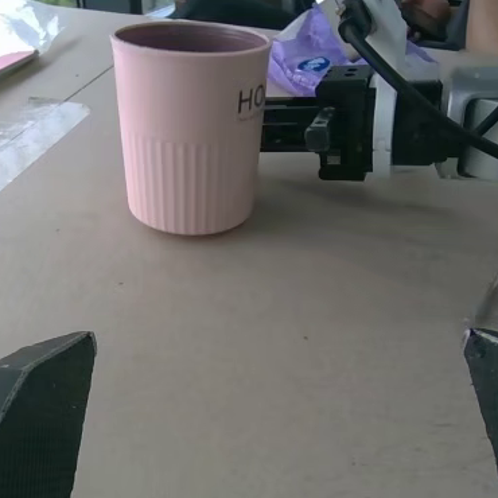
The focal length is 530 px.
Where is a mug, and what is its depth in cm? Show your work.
Location: (189, 127)
Endpoints: (119, 121), (259, 134)
Size in the image = sqrt((259 - 119)^2 + (134 - 121)^2) = 141 px
Actual size ≈ 7.5 cm
Distance = focal length * actual size / size in the image = 530 * 7.5 / 141 = 28.2 cm
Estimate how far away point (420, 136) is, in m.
0.292
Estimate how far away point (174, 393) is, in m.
0.222
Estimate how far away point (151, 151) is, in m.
0.274
